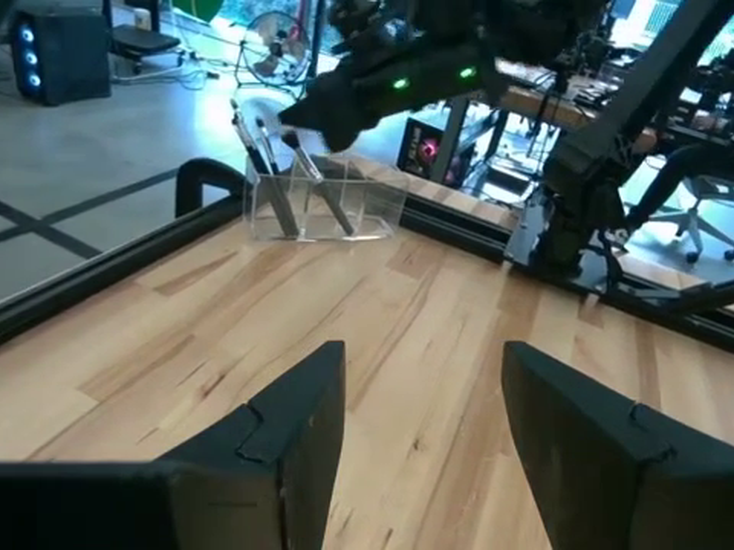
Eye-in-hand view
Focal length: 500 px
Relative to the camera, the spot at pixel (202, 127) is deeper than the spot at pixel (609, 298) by 2552 millimeters.
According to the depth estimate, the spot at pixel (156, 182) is 2425 millimeters from the camera.
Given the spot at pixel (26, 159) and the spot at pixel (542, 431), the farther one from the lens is the spot at pixel (26, 159).
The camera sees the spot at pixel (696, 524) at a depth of 49 millimeters.
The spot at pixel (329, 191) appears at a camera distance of 567 millimeters.
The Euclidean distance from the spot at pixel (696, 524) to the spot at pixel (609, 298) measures 585 millimeters.
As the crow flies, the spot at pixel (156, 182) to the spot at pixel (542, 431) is 2607 millimeters.
